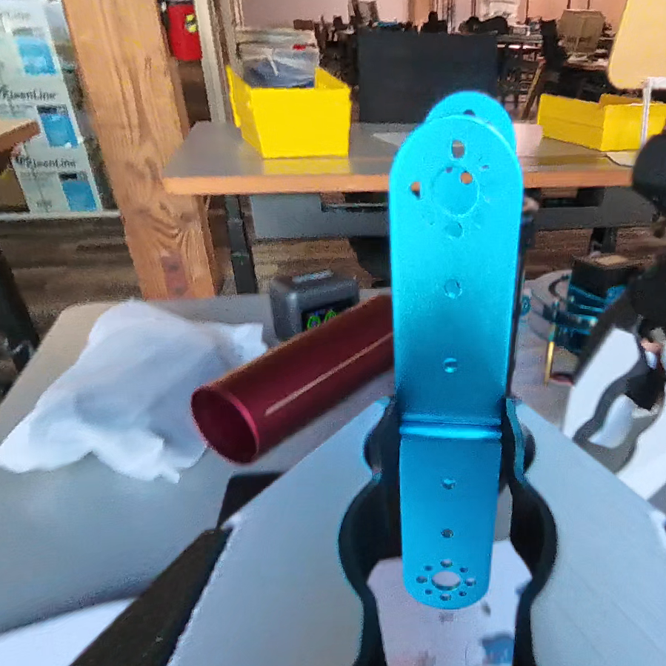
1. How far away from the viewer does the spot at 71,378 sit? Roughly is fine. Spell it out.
forty-two centimetres
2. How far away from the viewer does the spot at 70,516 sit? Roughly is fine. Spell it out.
thirty-nine centimetres
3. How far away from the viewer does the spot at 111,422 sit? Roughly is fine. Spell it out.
thirty-nine centimetres
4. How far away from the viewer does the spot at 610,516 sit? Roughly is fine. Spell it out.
eight centimetres
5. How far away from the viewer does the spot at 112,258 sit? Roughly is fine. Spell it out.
three hundred forty-one centimetres
